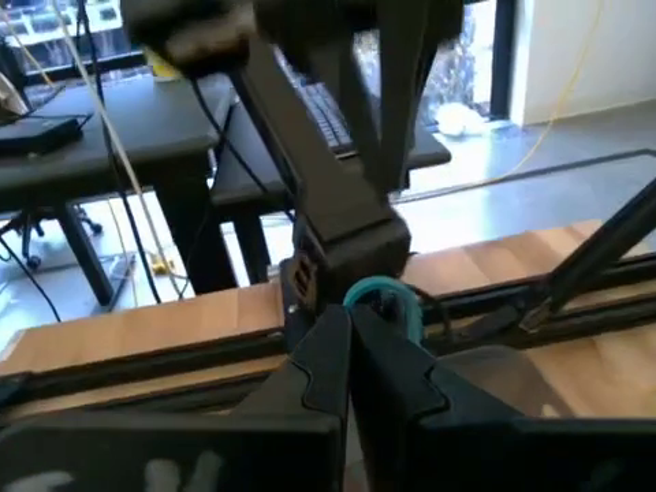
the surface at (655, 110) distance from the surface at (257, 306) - 3.346 m.
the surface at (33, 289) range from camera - 2.346 m.
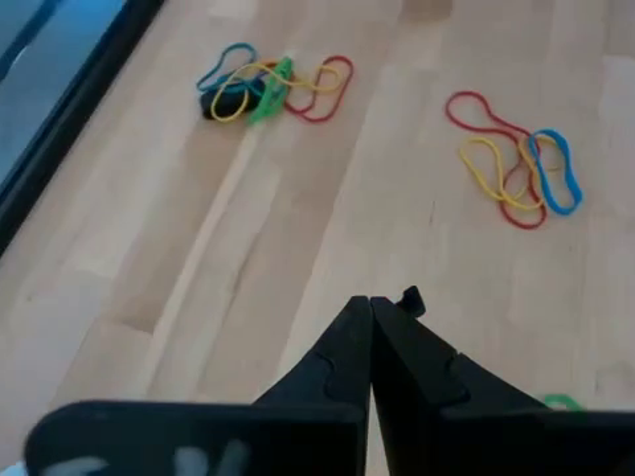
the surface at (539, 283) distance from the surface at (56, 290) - 0.352 m.
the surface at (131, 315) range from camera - 0.306 m.
